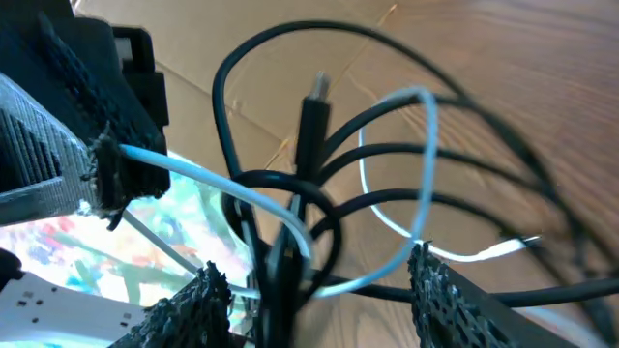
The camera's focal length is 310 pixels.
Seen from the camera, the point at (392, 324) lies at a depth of 35.9 cm.
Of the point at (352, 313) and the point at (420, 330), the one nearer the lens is the point at (420, 330).
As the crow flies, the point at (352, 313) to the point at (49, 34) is 41.7 cm.
